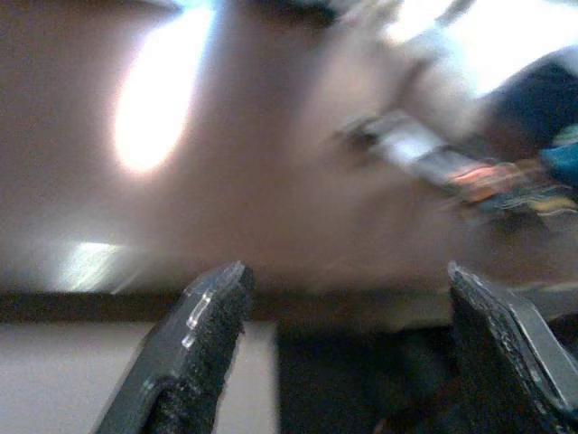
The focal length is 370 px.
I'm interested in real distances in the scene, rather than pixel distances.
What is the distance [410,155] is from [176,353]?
30.0 cm

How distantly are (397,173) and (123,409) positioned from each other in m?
0.27

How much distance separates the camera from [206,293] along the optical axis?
88mm

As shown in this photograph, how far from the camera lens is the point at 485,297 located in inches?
3.46

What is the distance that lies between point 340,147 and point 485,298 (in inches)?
8.32

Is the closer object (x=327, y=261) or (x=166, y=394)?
(x=166, y=394)

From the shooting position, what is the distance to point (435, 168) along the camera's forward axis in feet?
1.08

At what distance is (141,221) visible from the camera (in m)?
0.16

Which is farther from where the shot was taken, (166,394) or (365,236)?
(365,236)

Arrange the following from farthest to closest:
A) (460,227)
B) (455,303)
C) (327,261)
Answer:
(460,227) > (327,261) > (455,303)

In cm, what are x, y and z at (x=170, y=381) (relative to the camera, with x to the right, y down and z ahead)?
(-2.1, 2.9, 6.4)

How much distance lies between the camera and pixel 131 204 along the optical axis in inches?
6.40

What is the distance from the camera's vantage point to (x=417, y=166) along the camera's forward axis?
1.048 ft

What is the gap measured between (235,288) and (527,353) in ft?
0.22

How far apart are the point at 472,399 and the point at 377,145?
252 millimetres

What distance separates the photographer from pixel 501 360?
7.6 cm

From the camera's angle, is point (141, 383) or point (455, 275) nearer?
point (141, 383)

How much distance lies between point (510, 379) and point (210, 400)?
6.3 centimetres

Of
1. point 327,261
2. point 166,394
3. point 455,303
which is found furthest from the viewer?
point 327,261

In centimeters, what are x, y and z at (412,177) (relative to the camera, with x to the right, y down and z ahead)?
(9.9, -3.2, 30.2)

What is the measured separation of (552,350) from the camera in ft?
0.23

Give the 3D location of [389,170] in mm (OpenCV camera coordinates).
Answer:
(77, -37, 293)

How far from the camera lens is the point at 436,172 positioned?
0.33 m
